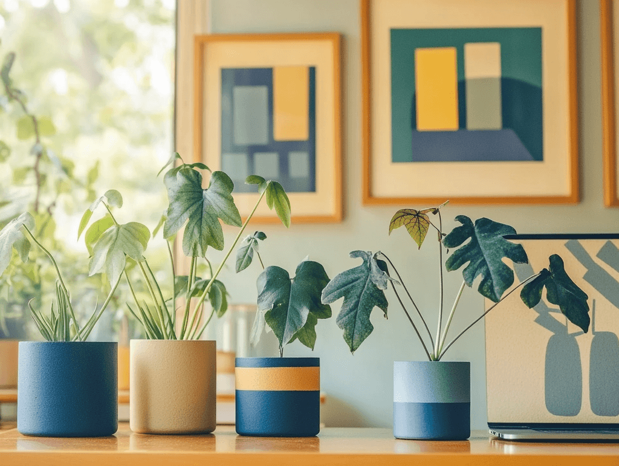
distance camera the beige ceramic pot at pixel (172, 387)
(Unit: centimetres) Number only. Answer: 122.9
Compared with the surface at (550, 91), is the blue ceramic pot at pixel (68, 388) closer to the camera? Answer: Yes
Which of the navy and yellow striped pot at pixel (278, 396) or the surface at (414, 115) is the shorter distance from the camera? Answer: navy and yellow striped pot at pixel (278, 396)
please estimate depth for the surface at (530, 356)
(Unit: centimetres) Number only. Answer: 134.2
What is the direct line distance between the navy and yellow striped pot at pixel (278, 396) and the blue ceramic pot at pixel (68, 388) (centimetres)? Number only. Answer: 25.0
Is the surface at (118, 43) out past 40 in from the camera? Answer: Yes
